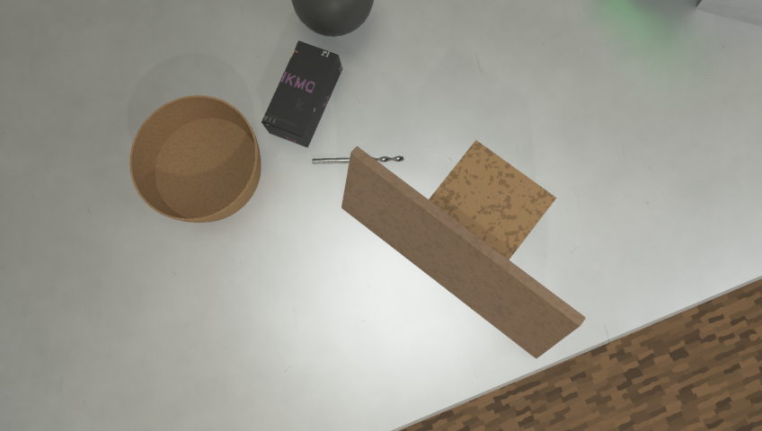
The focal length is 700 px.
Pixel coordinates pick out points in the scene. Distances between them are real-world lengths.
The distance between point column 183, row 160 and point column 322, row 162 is 3.8in.
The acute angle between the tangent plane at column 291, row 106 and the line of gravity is 90°.
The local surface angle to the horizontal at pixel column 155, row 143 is 79°.
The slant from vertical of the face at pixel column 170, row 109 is 7°.
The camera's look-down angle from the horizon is 78°.
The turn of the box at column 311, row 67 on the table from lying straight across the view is 68°.
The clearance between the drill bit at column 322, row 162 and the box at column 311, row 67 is 0.4in.
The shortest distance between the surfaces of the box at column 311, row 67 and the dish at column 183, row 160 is 0.3in.
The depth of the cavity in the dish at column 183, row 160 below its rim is 1.1in.
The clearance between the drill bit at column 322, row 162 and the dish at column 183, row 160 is 1.4in.
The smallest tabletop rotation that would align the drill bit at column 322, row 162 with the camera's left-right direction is 1°.
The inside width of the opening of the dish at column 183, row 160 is 3.3in.
